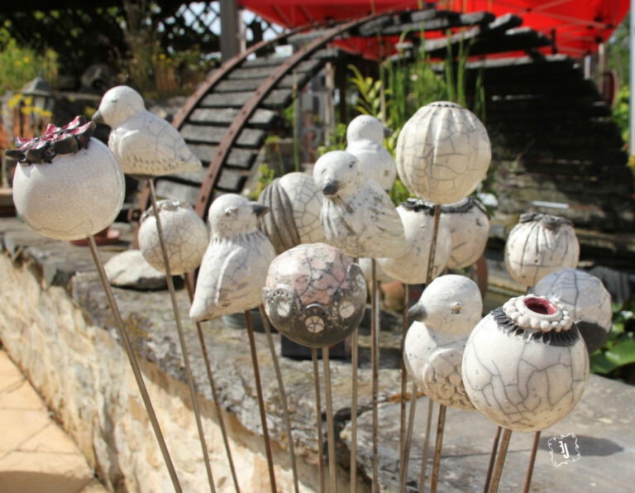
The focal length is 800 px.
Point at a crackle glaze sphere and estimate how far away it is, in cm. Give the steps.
Location: (525, 365)
Edge pixels: (510, 429), (541, 297)
Span in the image = sqrt((541 - 510)^2 + (429 - 297)^2) = 136 px
Physical span ≈ 8.8 cm
Depth = focal length * physical span / span in the image = 800 * 8.8 / 136 = 51.8 cm
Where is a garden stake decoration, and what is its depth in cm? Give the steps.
Location: (149, 162)
Edge pixels: (126, 86), (215, 490)
Span in the image = sqrt((215 - 126)^2 + (490 - 86)^2) = 414 px
Physical span ≈ 37.9 cm
Depth = focal length * physical span / span in the image = 800 * 37.9 / 414 = 73.2 cm
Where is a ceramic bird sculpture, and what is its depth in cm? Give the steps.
Location: (441, 338)
Edge pixels: (435, 399), (450, 274)
Span in the image = sqrt((450 - 435)^2 + (399 - 274)^2) = 126 px
Physical span ≈ 9.6 cm
Depth = focal length * physical span / span in the image = 800 * 9.6 / 126 = 61.0 cm
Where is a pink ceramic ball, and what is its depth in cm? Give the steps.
Location: (315, 294)
Edge pixels: (279, 255), (350, 333)
Span in the image = sqrt((350 - 279)^2 + (333 - 255)^2) = 105 px
Physical span ≈ 7.8 cm
Depth = focal length * physical span / span in the image = 800 * 7.8 / 105 = 59.4 cm
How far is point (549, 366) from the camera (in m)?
0.51
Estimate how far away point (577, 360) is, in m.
0.51
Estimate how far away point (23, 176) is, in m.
0.60
